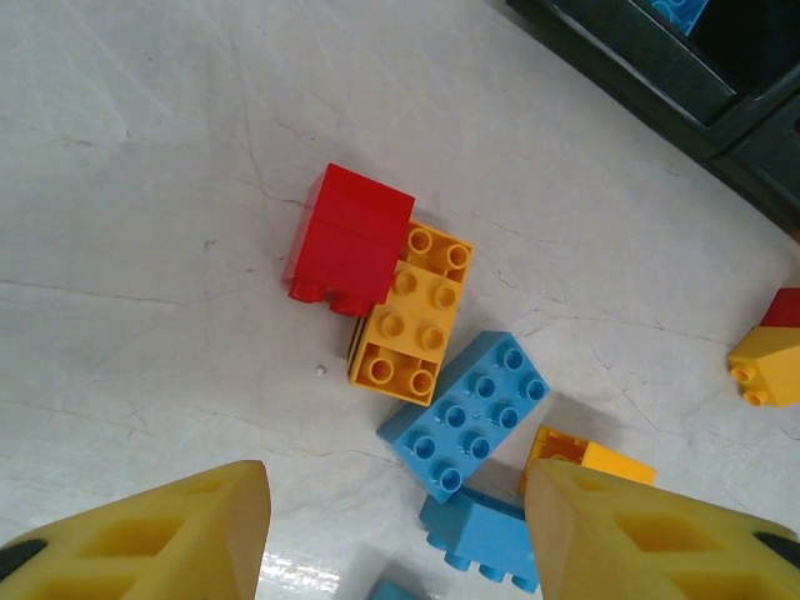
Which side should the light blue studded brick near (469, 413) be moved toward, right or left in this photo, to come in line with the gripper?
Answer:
Left
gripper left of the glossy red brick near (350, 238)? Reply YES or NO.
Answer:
NO
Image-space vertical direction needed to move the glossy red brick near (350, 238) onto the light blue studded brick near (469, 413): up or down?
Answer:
Down
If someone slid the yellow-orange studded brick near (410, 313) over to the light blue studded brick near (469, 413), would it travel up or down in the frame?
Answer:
Down
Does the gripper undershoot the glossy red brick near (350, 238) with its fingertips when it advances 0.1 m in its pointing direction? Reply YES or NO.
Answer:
NO
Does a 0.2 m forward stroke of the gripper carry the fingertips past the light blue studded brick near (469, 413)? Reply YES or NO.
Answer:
YES
